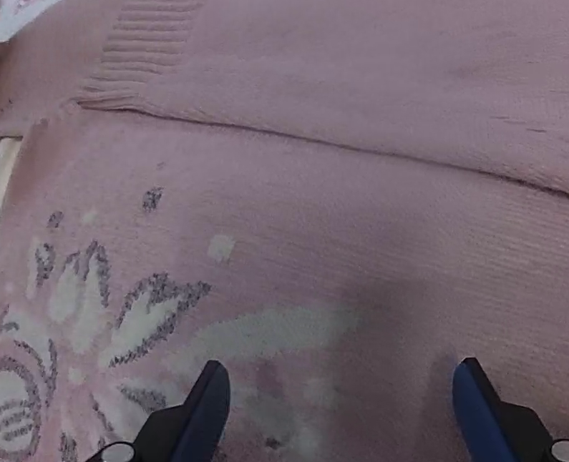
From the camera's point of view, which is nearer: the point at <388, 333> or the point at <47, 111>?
the point at <388, 333>
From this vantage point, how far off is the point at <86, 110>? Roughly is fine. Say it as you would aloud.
two hundred sixty-nine millimetres
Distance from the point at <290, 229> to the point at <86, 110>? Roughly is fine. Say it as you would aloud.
one hundred eighty-nine millimetres
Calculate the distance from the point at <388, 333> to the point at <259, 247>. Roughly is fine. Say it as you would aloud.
sixty-one millimetres
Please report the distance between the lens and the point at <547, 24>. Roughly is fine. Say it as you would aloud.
one hundred forty-one millimetres
